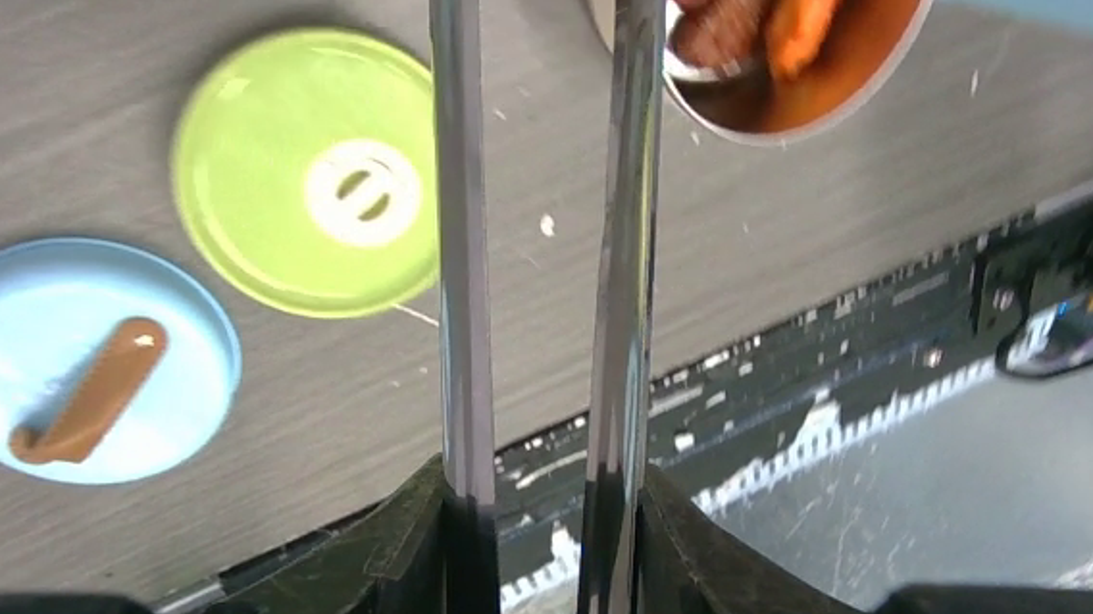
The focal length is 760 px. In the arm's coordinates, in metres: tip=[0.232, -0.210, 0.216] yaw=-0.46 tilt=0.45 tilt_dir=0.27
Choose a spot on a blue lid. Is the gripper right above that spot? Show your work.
Blue lid: at (25, 322)
Spot straight below the gripper: (540, 470)
Gap right in the image: about -0.137 m
Gap up in the image: about -0.039 m, after correcting for the viewing angle (in raw pixels, the point is above the landing spot)
Image right, in the arm's axes = (cos(yaw), sin(yaw)) = (cos(-0.46), sin(-0.46)) = (0.896, -0.444)
Image up, in the arm's axes = (-sin(yaw), cos(yaw)) = (0.444, 0.896)
Move = gap right * image right + gap up * image up = -0.137 * (0.896, -0.444) + (-0.039) * (0.444, 0.896) = (-0.140, 0.026) m
New position = tip + move = (0.232, -0.210) + (-0.140, 0.026) = (0.092, -0.184) m
Length of the move = sqrt((-0.140)^2 + 0.026^2) = 0.142 m
Lined up (within 0.02 m)? 0.142 >= 0.02, so no
